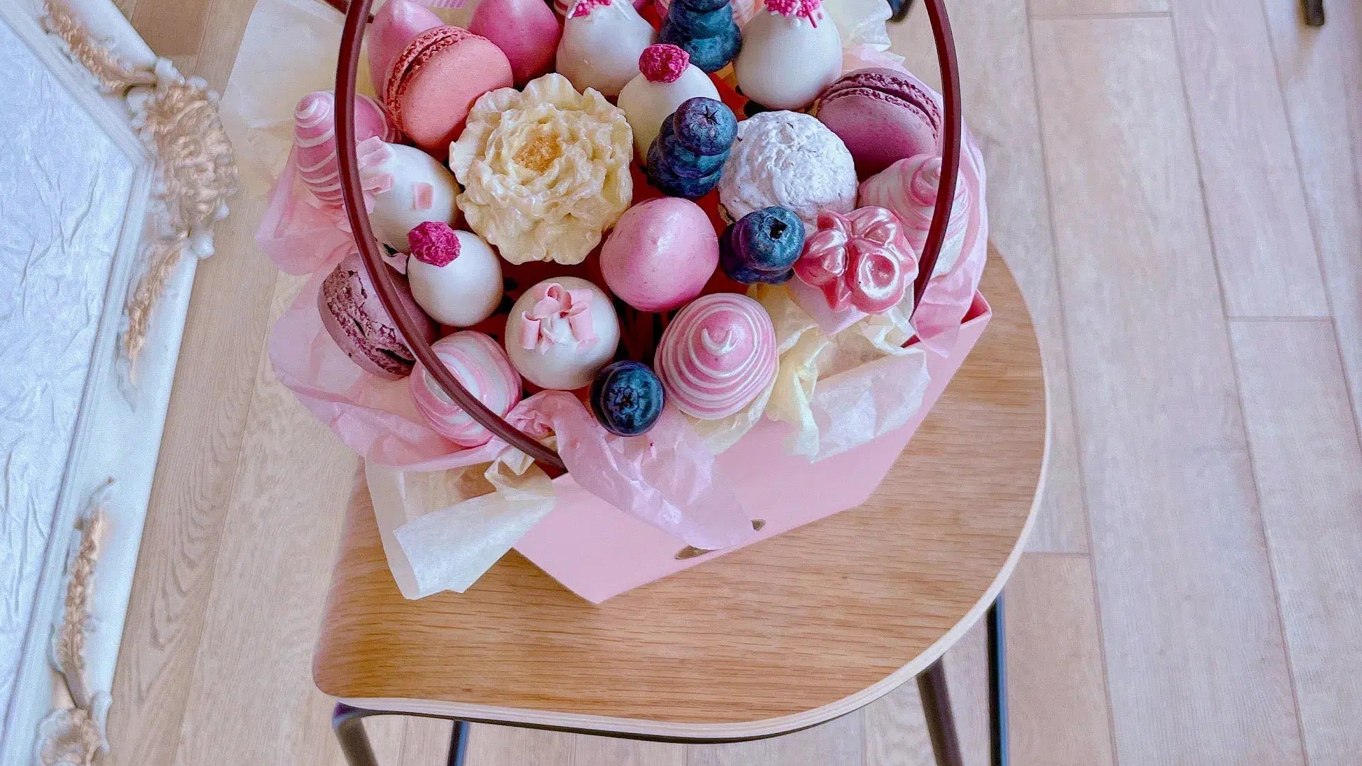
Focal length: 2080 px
The picture puts the pink gift box at a depth of 0.698 m.
The picture puts the white chocolate truffle @ (787, 168) at a depth of 0.650 m.
The picture puts the point at (300, 238) at a depth of 0.706 m.
The picture puts the pink macaron @ (881, 117) at a depth of 0.671 m.
The picture puts the pink and white striped candy @ (718, 355) at a depth of 0.619 m.
The picture puts the point at (812, 567) at a depth of 0.742 m.
